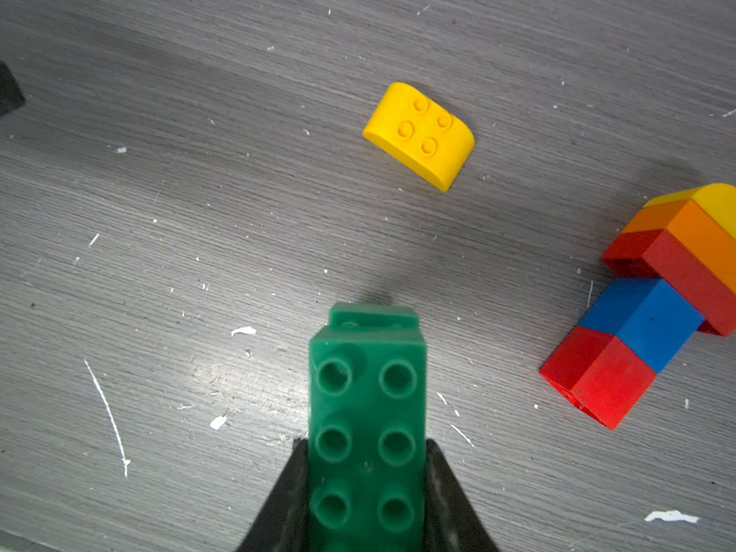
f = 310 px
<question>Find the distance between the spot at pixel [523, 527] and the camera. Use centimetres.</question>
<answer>20.1 cm</answer>
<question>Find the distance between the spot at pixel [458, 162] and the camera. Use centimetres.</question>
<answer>17.8 cm</answer>
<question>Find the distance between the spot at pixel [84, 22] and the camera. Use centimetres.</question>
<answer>19.9 cm</answer>
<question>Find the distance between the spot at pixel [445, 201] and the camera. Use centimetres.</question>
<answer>19.5 cm</answer>
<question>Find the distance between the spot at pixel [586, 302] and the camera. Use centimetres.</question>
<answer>19.4 cm</answer>
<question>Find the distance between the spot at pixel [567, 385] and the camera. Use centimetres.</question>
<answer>16.6 cm</answer>
